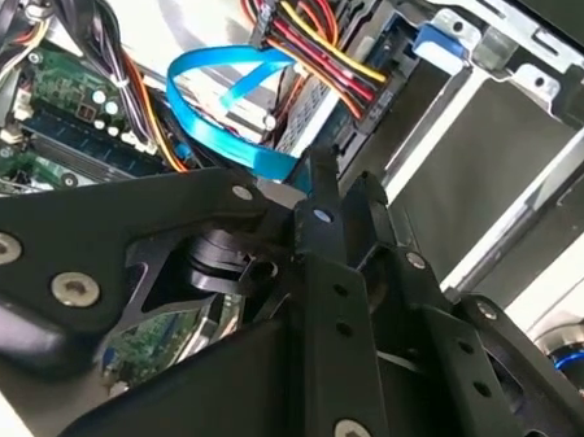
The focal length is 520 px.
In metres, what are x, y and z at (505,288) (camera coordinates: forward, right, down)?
(0.202, 0.085, 0.028)

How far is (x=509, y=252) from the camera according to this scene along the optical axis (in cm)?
19.4

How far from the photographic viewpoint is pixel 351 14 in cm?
23.1

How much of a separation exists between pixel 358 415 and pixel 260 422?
0.044 feet

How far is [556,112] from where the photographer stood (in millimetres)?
175

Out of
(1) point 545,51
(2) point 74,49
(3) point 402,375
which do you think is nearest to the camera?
(3) point 402,375

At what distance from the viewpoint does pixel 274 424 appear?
7.0 cm

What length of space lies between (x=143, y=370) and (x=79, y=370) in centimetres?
40.8

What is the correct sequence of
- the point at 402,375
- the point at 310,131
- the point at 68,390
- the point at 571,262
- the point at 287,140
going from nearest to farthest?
the point at 68,390 → the point at 402,375 → the point at 310,131 → the point at 287,140 → the point at 571,262

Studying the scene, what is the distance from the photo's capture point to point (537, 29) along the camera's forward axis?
155mm

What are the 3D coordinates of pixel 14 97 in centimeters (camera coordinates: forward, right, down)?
(32.5, -17.4, -7.6)

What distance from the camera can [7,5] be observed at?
234mm

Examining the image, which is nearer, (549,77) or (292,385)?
(292,385)

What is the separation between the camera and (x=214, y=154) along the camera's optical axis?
0.926ft

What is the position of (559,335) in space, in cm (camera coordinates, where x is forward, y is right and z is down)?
(44.3, 23.5, 10.2)

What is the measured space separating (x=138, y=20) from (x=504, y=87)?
8.69 inches

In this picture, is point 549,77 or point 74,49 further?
point 74,49

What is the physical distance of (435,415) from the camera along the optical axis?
8.3cm

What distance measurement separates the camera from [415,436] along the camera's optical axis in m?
0.078

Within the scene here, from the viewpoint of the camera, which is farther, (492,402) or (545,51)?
(545,51)

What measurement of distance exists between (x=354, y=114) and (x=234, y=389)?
13.0 centimetres

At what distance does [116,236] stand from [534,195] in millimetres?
156

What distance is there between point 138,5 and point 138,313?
267 mm
